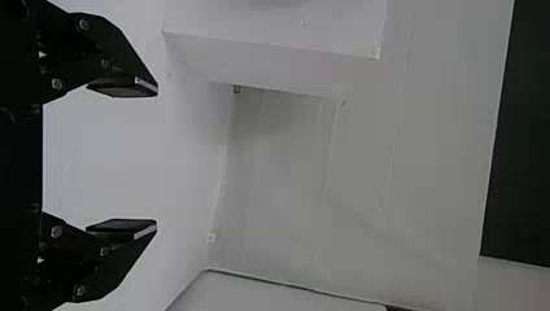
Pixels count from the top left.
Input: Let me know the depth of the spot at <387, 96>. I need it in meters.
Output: about 1.043 meters
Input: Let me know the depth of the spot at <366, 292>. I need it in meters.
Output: about 1.001 meters
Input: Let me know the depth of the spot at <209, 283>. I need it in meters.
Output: about 0.964 meters
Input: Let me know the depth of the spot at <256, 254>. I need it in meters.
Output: about 1.035 meters
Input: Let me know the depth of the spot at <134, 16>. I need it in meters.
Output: about 0.439 meters
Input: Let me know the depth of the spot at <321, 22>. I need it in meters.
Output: about 0.490 meters
